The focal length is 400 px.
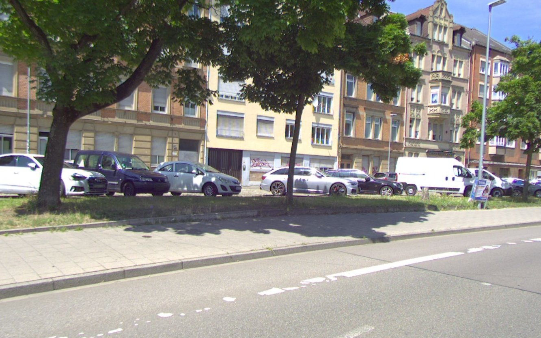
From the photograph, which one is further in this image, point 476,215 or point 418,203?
point 418,203

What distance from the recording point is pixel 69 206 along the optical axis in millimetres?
9298

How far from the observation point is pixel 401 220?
1272 centimetres

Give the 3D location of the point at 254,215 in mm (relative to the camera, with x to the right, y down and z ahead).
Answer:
(-457, 1274, 11458)

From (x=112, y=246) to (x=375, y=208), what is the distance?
10.2 metres

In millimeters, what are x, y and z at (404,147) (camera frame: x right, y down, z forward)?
(13759, -2116, 43249)

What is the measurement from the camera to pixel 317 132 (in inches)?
1576

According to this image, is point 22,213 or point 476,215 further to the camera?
point 476,215

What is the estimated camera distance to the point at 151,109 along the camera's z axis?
88.3ft

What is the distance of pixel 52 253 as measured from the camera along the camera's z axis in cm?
608

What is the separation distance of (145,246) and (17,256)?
2022mm

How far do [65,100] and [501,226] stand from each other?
13.5 m

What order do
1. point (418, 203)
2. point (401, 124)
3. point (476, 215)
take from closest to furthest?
point (476, 215) < point (418, 203) < point (401, 124)

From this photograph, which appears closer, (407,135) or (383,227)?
(383,227)

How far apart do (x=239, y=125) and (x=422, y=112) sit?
23.0m

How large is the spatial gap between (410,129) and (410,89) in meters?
4.00

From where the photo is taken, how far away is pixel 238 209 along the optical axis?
1149cm

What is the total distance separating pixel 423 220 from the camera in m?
13.0

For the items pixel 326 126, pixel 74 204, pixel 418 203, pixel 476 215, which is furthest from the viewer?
pixel 326 126

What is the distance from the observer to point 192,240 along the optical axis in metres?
7.74

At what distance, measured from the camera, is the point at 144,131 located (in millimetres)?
26553

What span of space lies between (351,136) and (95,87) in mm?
31600

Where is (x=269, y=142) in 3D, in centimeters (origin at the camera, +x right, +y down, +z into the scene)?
(-12, -205, 3288)
